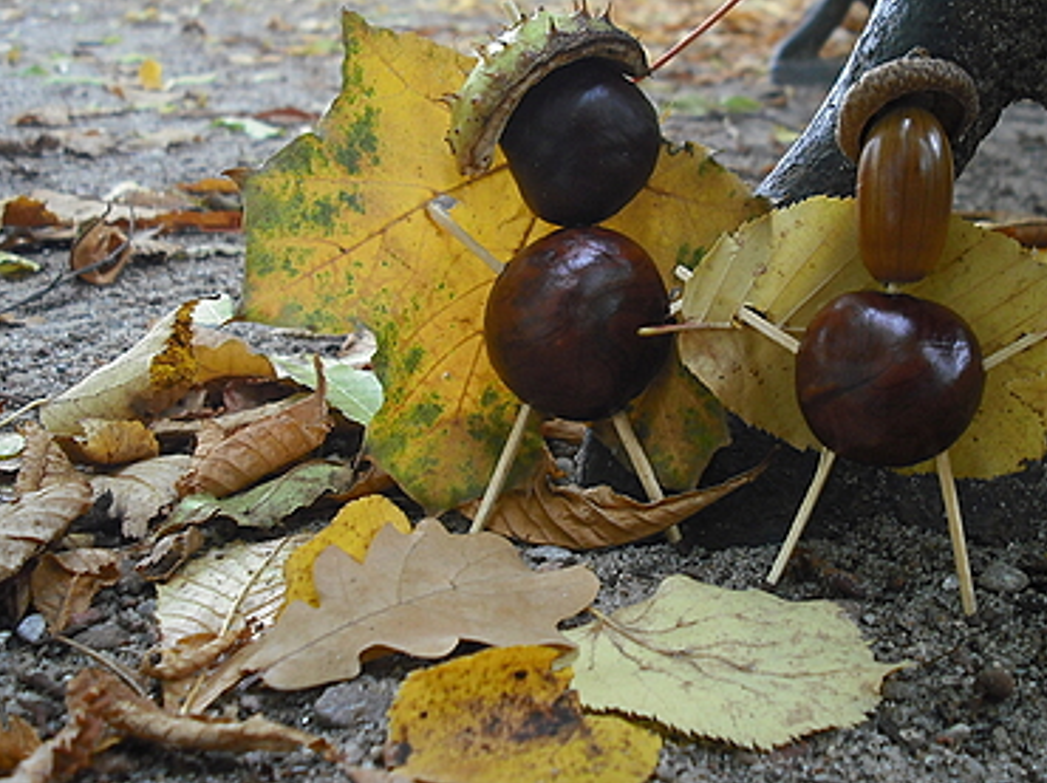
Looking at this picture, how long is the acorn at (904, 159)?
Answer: ~0.036 metres
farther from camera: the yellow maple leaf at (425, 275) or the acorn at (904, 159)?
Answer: the yellow maple leaf
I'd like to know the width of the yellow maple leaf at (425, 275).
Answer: ~0.092 metres
